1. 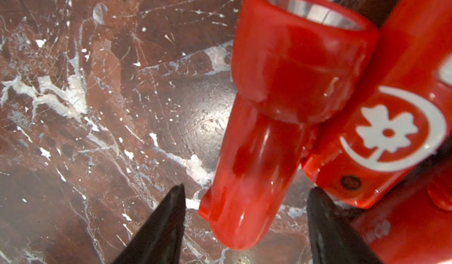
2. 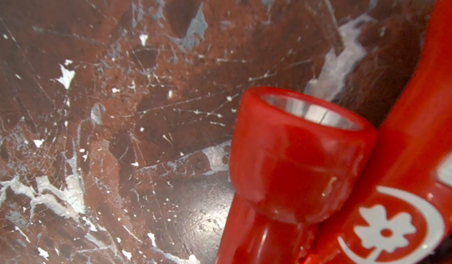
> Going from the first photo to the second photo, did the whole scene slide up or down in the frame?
down
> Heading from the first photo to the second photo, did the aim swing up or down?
up
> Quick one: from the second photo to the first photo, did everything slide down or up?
up
